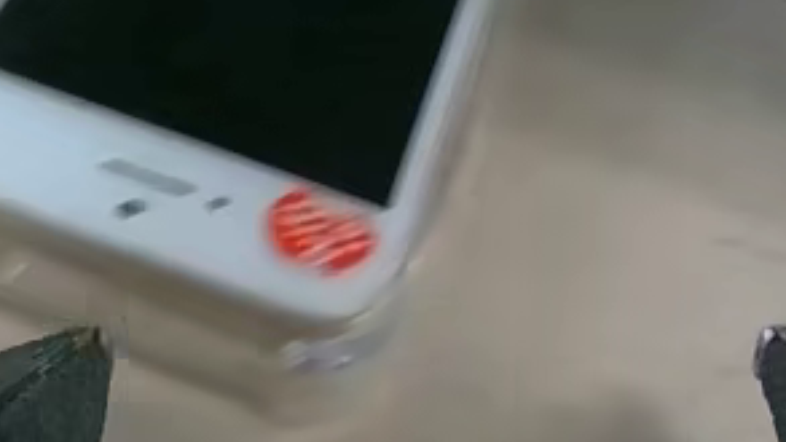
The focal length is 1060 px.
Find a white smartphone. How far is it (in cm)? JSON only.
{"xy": [202, 81], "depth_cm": 11.9}
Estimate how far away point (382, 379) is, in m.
0.113
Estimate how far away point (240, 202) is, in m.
0.109
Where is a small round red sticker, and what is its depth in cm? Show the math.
Pixel: (328, 237)
Edge pixels: (268, 212), (368, 256)
Apparent size = sqrt((368 - 268)**2 + (256 - 212)**2) = 109 px
True size ~ 1.1 cm
Distance from the camera = focal length * true size / apparent size = 1060 * 1.1 / 109 = 10.7 cm
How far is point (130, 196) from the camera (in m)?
0.107
